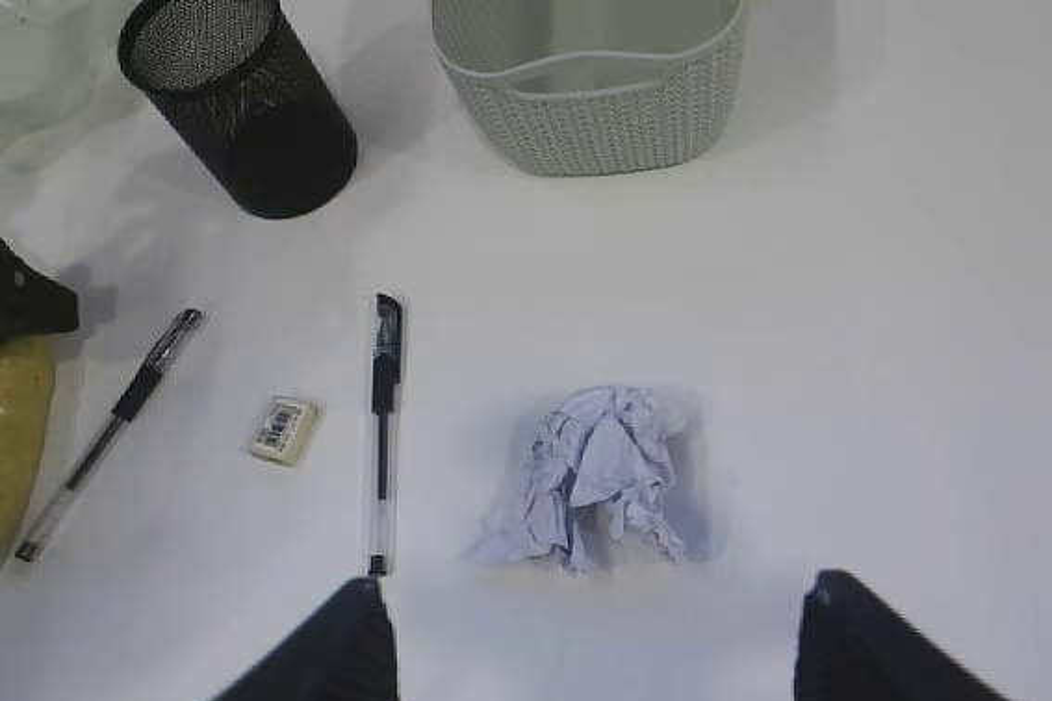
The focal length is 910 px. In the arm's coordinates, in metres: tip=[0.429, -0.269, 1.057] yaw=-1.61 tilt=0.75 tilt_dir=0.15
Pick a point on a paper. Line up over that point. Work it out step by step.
Paper: at (594, 477)
Spot straight below the gripper: (691, 670)
Error right in the picture ≈ -0.036 m
Error up in the picture ≈ 0.079 m
Picture right, in the arm's axes = (cos(yaw), sin(yaw)) = (cos(-1.61), sin(-1.61)) = (-0.039, -0.999)
Picture up, in the arm's axes = (-sin(yaw), cos(yaw)) = (0.999, -0.039)
Move = error right × picture right + error up × picture up = -0.036 × (-0.039, -0.999) + 0.079 × (0.999, -0.039) = (0.080, 0.033) m
Goal = tip + move = (0.429, -0.269) + (0.080, 0.033) = (0.509, -0.236) m
Distance to move = √(0.080² + 0.033²) = 0.087 m
Lined up before the move (within 0.02 m)? 0.087 ≥ 0.02, so no
